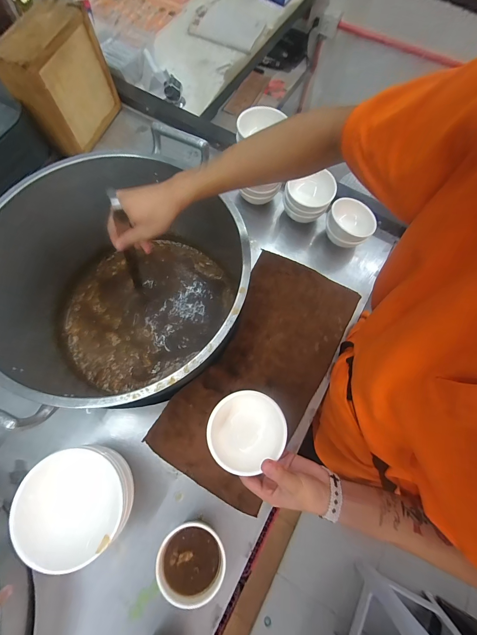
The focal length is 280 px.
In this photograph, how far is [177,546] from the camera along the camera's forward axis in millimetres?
417

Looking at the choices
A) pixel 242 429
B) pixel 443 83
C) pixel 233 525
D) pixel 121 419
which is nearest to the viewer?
pixel 443 83

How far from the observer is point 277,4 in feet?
2.964

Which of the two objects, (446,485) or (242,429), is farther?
(242,429)

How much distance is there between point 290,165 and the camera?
1.225ft

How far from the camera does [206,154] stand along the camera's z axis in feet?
1.638

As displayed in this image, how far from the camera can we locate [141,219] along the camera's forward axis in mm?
391

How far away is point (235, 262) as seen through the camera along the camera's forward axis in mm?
767

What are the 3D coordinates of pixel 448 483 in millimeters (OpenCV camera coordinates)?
(214, 170, 281)

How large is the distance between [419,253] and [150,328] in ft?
2.007

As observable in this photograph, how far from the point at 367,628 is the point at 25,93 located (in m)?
2.079

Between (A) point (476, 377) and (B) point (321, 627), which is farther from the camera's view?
(B) point (321, 627)

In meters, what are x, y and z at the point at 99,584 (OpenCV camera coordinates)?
(-0.221, 0.424, 0.438)

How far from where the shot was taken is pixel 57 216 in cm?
58.0

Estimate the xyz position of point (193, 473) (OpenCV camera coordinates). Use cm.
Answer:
(-7.8, 27.1, 47.8)

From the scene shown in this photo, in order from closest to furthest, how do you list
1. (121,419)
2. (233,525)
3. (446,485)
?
1. (446,485)
2. (233,525)
3. (121,419)

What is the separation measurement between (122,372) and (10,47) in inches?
26.08

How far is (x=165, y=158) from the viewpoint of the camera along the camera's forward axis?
544 mm

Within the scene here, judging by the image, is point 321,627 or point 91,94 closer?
point 91,94

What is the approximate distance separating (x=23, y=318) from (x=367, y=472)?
73.3 centimetres

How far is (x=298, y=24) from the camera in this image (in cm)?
131.0

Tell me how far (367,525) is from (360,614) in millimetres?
1194

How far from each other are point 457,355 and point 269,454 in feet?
0.801
